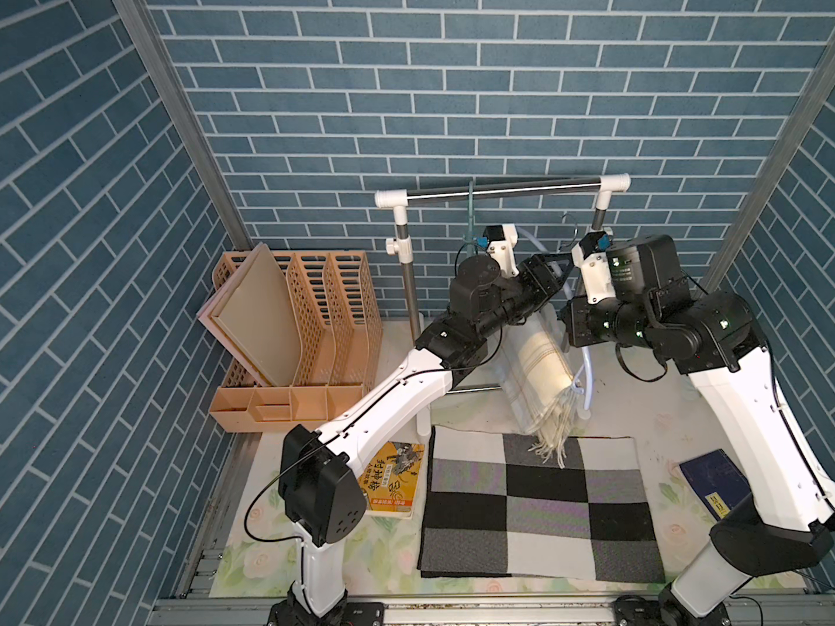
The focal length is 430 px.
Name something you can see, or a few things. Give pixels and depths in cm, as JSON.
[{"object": "beige folder board", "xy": [254, 308], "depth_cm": 94.9}]
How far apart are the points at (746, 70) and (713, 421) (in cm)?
73.5
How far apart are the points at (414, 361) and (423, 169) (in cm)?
55.3
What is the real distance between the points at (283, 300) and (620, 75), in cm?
82.8
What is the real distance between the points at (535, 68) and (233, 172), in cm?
66.1
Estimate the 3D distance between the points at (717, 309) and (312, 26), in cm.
79.6
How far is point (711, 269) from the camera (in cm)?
112.0
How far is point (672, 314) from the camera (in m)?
0.463
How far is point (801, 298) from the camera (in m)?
0.859
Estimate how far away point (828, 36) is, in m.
0.755
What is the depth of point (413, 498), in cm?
88.0
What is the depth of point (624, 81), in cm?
80.4
